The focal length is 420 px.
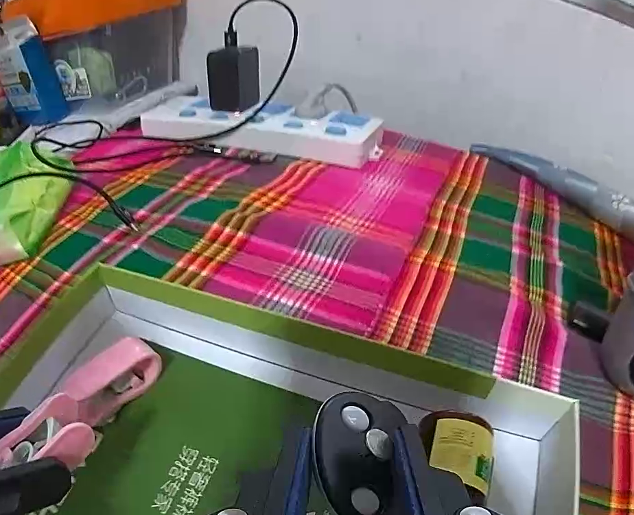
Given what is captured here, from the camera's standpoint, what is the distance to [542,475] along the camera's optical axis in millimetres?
141

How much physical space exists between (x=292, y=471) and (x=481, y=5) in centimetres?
53.4

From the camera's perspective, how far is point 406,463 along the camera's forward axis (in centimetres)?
9.1

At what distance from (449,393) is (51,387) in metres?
0.19

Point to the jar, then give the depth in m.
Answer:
(460,441), 0.131 m

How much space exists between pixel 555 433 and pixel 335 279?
146 millimetres

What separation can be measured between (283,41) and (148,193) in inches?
13.95

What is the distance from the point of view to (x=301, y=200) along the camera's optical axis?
1.037ft

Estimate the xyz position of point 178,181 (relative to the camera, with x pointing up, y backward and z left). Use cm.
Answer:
(6.8, -34.5, 11.8)

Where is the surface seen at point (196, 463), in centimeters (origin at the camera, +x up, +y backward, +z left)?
(-8.2, -15.4, 5.1)

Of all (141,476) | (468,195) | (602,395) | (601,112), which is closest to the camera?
(141,476)

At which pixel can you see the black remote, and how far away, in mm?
[361,465], 107 mm

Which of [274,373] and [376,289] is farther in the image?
[376,289]

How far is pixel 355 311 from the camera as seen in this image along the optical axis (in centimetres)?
22.6

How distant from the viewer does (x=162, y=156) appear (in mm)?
389

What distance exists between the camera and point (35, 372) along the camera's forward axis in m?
0.17

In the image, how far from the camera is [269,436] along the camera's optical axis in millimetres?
164

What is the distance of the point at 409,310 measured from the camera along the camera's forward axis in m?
0.23

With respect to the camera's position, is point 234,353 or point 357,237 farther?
point 357,237
